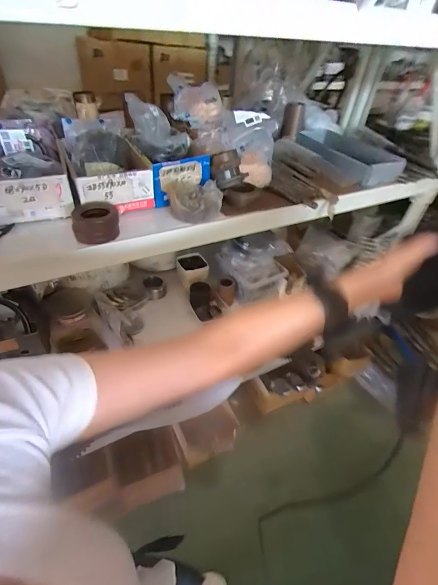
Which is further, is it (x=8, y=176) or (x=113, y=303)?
(x=113, y=303)

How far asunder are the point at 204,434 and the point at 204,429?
0.055 feet

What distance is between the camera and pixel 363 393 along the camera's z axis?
1.553 meters

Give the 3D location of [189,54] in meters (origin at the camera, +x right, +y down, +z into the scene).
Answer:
(-0.172, -1.367, 1.757)

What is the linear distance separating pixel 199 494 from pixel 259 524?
21.5cm

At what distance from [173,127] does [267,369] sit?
0.958m

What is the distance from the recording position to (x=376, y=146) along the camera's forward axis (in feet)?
3.397

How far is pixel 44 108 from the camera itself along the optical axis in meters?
0.773

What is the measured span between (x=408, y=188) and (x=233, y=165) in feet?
1.869

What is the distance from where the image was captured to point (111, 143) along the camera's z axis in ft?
2.235

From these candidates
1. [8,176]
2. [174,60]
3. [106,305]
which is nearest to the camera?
[8,176]

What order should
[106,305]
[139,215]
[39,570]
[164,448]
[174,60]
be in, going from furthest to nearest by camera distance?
[174,60] → [164,448] → [106,305] → [139,215] → [39,570]

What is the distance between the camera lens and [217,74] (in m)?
1.914

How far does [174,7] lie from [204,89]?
0.280 m

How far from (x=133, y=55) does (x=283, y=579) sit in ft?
7.572

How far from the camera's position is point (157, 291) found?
969 mm

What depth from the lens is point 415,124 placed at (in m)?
1.164

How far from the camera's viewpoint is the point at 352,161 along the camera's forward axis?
853 mm

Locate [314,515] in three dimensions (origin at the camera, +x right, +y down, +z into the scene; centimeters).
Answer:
(27.7, 64.7, 88.7)

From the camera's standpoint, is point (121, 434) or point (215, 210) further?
point (121, 434)

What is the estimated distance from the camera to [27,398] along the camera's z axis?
0.199 meters

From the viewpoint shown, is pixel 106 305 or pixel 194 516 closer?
pixel 106 305

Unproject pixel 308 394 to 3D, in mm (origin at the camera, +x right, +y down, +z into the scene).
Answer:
(441, 499, 1495)
